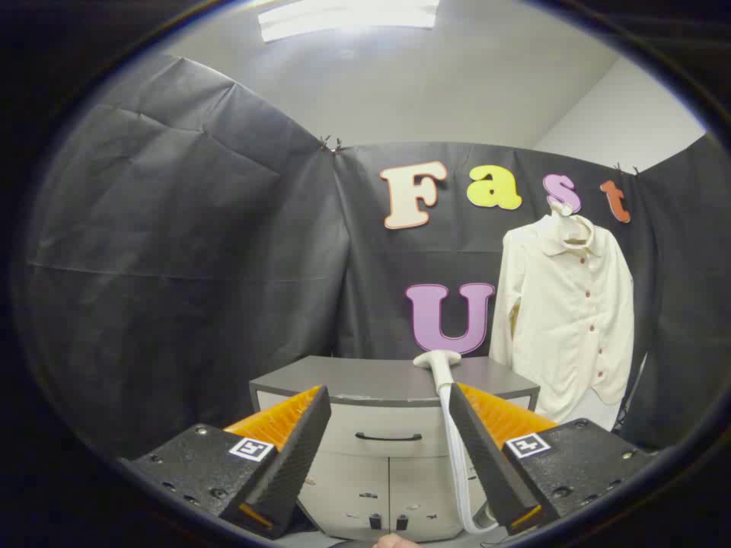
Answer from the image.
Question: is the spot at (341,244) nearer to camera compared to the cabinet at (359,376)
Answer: no

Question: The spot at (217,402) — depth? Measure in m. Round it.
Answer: about 0.45 metres

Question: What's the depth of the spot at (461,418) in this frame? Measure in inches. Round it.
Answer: about 4 inches

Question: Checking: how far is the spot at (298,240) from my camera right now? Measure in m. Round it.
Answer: about 0.75 metres

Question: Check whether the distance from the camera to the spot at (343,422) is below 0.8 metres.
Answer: yes

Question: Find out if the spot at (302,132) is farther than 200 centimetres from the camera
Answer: no

